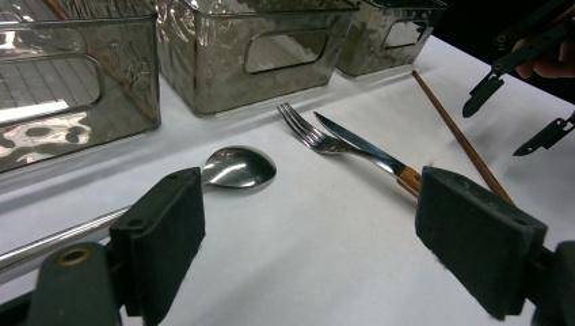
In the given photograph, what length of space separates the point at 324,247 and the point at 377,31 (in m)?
0.232

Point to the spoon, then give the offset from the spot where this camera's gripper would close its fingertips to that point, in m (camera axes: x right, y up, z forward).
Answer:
(238, 167), offset (-0.042, 0.005, 0.078)

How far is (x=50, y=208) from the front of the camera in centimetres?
14.6

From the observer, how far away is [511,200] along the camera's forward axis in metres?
0.236

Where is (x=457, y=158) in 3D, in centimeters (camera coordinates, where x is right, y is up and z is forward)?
(15.5, 0.5, 26.7)

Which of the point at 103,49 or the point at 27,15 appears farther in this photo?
the point at 27,15

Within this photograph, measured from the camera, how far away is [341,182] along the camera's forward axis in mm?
209

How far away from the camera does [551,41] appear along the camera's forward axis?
0.735 feet

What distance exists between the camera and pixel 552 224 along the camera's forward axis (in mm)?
231

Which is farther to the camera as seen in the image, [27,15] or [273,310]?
[27,15]

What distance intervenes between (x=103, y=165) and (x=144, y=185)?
0.029 meters

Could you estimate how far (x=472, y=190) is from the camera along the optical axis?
0.077 metres

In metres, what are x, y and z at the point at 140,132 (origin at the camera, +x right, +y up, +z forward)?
(-0.097, 0.020, 0.193)

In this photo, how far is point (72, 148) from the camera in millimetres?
167

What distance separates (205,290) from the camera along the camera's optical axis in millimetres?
136

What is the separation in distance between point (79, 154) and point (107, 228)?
0.191 feet

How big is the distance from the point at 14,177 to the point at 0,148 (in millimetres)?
19

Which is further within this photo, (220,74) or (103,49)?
(220,74)
